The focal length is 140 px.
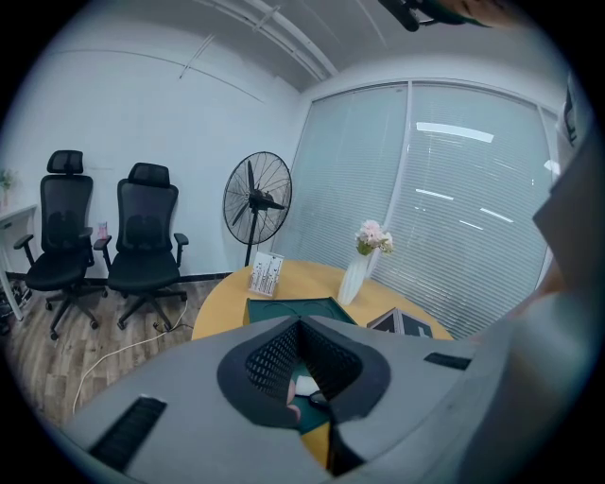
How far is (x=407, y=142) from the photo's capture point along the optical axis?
75.0 cm

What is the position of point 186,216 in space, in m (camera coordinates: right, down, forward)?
(-1.159, -0.253, 1.174)

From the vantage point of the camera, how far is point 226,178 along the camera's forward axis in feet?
4.320

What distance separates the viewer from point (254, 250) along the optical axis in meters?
1.675

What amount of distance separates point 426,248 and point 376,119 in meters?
1.077

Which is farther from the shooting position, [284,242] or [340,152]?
[284,242]

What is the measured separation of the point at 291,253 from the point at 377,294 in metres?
0.958

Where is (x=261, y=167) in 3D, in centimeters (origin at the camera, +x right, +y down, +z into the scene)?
(-35.8, -62.8, 110.9)

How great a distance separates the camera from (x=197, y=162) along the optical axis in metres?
1.066

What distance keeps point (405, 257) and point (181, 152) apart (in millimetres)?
1991

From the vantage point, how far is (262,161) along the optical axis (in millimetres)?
1090

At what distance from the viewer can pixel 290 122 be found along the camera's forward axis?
4.681 feet

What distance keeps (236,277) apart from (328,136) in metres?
1.454

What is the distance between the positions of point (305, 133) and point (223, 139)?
2.933 feet

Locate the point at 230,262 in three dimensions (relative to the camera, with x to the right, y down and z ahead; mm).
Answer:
(-924, 264, 1674)

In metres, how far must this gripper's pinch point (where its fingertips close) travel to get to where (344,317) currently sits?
0.289

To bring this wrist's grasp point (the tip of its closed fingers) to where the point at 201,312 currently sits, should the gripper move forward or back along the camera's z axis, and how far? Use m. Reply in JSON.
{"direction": "forward", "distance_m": 0.186}

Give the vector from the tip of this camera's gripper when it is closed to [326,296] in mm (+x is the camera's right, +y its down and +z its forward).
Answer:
(87, 173, 451)

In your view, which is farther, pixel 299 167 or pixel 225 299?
pixel 299 167

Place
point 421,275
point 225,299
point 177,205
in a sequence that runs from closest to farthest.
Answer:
1. point 225,299
2. point 421,275
3. point 177,205

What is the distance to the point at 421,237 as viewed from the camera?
0.744 meters

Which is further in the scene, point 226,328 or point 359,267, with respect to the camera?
point 359,267

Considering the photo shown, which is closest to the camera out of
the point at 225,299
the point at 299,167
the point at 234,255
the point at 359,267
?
the point at 225,299

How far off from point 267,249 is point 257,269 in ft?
4.264

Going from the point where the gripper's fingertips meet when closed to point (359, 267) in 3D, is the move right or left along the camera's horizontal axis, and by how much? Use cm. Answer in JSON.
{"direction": "right", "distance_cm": 20.2}

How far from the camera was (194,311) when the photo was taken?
102.3 centimetres

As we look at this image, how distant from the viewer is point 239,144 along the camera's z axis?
1261mm
